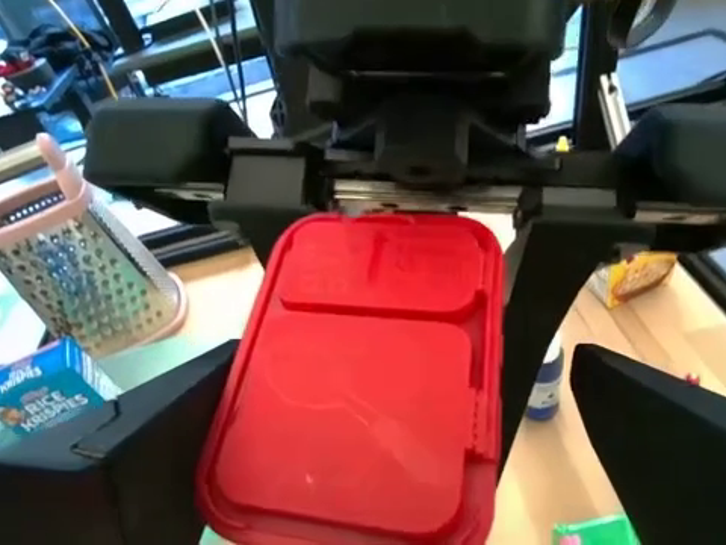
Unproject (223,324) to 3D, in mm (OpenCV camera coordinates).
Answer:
(-167, 63, 585)

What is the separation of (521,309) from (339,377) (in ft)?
0.20

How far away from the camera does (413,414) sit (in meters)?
0.08

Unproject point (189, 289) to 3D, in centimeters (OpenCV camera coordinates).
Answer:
(-22.8, 2.3, 64.3)

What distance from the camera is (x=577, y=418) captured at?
41.0 centimetres

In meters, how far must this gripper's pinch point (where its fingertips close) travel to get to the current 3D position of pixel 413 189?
0.06

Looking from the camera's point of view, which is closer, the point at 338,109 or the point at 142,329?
the point at 338,109

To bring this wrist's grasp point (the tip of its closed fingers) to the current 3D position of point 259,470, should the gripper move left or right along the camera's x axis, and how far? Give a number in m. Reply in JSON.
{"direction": "left", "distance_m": 0.027}

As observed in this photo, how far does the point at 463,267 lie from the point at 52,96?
6.433ft

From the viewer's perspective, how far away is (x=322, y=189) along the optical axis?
14.1cm

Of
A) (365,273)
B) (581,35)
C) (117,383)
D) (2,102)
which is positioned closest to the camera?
(365,273)

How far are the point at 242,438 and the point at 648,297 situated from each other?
19.69 inches

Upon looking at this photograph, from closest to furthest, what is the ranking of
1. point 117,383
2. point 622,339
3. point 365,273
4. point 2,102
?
point 365,273 → point 622,339 → point 117,383 → point 2,102

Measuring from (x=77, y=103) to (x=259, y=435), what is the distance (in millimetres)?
2111

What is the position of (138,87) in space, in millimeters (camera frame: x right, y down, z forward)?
(-465, -383, 1010)

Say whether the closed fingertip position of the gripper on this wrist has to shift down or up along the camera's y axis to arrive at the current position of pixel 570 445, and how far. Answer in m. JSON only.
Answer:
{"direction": "down", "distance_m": 0.121}

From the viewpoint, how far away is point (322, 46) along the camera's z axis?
3.52 inches

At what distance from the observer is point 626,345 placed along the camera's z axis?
1.468 feet

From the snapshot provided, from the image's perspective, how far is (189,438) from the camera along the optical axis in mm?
79

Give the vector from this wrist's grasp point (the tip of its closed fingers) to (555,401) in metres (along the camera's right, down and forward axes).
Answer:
(0.149, 0.087, 0.292)

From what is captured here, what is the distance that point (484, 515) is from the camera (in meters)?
0.07

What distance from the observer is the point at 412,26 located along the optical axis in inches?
3.28

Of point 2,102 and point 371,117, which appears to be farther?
point 2,102

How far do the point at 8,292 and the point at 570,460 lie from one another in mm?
2634

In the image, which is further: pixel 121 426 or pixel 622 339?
pixel 622 339

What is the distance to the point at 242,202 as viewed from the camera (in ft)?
0.42

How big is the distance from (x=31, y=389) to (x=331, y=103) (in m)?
0.42
